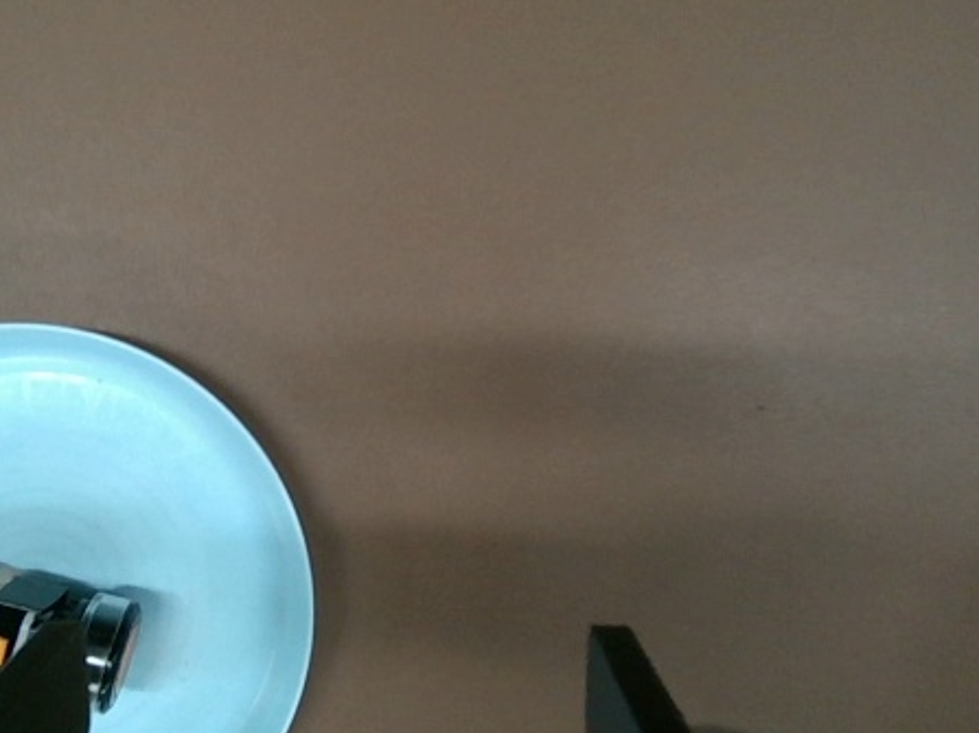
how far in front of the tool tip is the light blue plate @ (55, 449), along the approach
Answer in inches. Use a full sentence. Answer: Measured along the approach axis, the fingertips are short of the light blue plate @ (55, 449) by 4.6 inches.
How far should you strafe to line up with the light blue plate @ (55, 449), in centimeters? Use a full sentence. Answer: Laterally, the light blue plate @ (55, 449) lies away from the gripper tips by 10.0 centimeters left.
